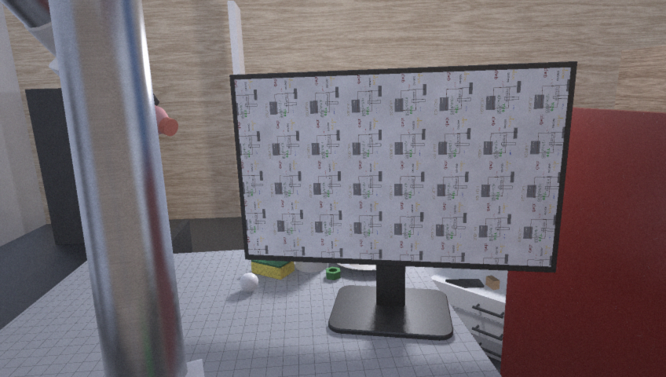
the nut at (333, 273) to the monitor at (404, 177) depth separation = 20.4 cm
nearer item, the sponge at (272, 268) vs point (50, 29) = point (50, 29)
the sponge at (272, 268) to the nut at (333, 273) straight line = 13.9 cm
